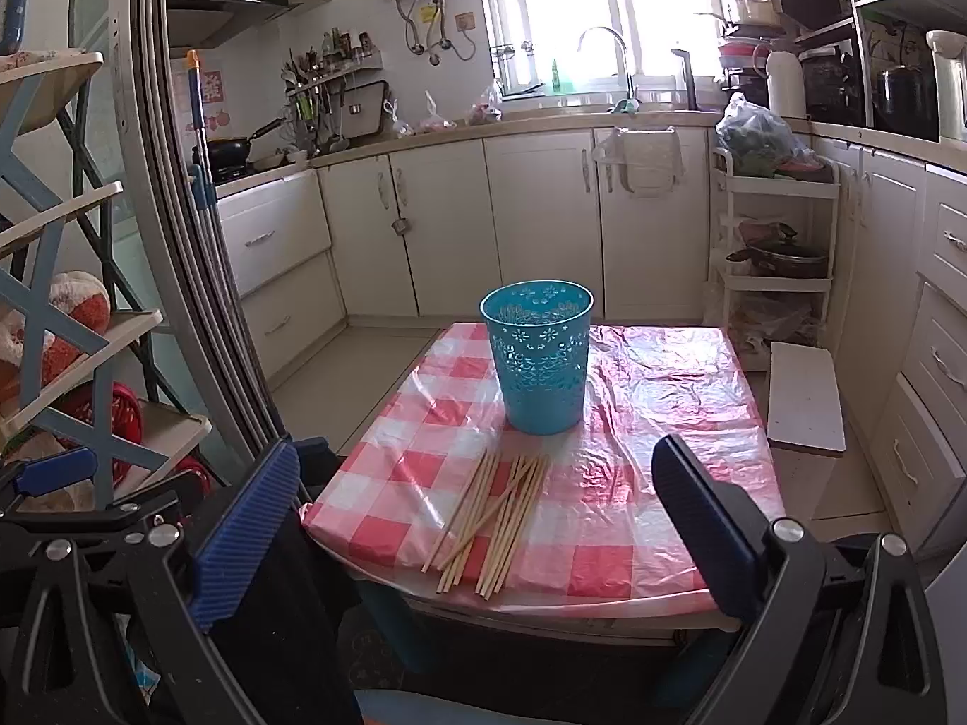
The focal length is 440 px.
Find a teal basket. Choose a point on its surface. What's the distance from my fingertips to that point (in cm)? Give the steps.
Where the fingertips would meet: pixel (479, 440), depth ~ 12.9 cm
Teal basket: pixel (529, 373), depth ~ 47.6 cm
Ahead = object depth - fingertip depth = 47.6 - 12.9 = 34.7 cm
Right of the fingertips ~ 5.8 cm
Down from the fingertips ~ 2.1 cm
Straight-line distance = sqrt(ahead**2 + right**2 + down**2) = sqrt(34.7**2 + 5.8**2 + 2.1**2) = 35.2 cm
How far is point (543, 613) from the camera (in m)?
0.30
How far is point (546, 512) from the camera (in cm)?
40.4
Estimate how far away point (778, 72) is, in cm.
97.7
